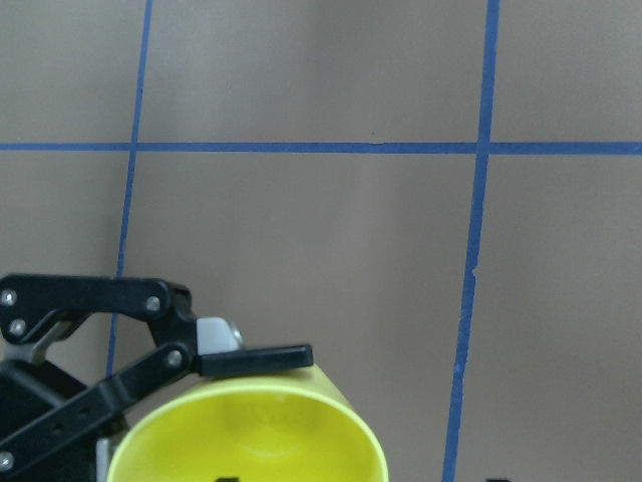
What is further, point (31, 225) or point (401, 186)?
point (31, 225)

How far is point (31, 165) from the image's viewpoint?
24.67 inches

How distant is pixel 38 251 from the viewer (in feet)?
2.01

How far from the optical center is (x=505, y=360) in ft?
1.22

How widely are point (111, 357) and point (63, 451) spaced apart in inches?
17.20

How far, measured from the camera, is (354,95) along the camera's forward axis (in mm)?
439

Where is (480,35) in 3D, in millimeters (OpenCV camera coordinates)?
(136, -174, 394)

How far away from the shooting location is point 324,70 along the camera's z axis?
45.4cm

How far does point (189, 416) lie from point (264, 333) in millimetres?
289

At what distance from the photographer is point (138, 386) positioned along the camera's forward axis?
154 millimetres

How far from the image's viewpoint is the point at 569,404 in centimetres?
35.3

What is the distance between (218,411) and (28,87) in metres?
0.65

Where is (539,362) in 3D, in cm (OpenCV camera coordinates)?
(17.1, 9.6, 36.3)

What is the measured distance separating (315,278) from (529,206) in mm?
198

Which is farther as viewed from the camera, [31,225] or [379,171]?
[31,225]

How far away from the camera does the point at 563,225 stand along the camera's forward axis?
0.36 metres

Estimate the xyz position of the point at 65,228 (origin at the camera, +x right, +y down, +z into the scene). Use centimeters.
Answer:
(-32.7, -1.4, 59.2)

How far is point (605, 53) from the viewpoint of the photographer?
35.6 centimetres

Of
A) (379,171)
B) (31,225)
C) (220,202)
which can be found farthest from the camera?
(31,225)

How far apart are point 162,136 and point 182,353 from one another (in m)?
0.43

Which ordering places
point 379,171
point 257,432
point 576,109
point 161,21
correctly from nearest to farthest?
1. point 257,432
2. point 576,109
3. point 379,171
4. point 161,21

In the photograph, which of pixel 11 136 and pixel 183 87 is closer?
pixel 183 87

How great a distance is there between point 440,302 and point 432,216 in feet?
0.24
